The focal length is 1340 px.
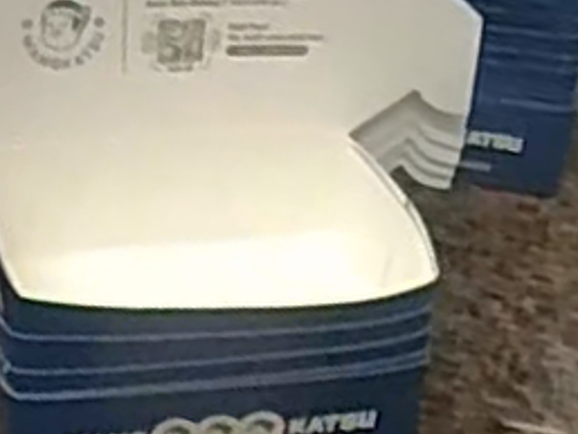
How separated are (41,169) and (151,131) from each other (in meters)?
0.05

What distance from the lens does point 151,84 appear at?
2.013 ft

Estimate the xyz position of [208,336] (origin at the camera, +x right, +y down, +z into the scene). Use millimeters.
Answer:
(-33, 48, 553)

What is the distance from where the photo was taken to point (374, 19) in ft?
2.01

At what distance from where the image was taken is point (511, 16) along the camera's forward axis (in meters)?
0.78

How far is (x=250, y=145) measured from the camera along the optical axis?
2.086 feet

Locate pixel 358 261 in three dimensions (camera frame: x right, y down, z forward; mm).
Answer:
(31, 20, 636)

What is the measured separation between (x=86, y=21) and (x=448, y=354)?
24.4 cm

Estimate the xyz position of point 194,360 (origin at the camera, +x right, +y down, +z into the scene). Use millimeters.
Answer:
(-39, 59, 556)

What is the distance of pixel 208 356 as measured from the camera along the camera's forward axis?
557mm

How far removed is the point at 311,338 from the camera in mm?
567

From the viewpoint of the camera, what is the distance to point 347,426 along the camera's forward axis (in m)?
0.59

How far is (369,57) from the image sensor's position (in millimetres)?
623

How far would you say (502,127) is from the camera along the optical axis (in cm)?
81.2

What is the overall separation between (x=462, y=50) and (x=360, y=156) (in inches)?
2.64
